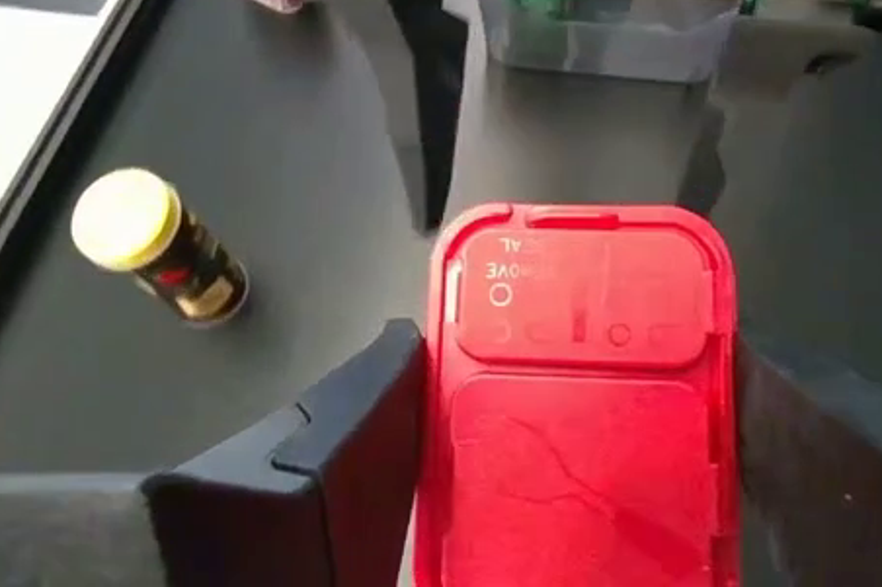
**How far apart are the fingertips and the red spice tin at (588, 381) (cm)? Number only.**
1

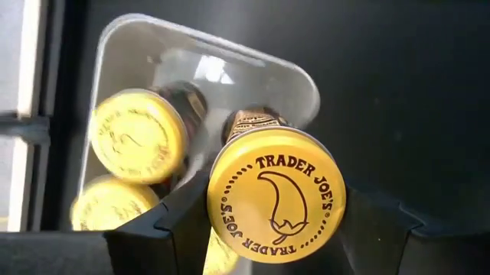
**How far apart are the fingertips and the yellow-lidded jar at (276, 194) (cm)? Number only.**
3

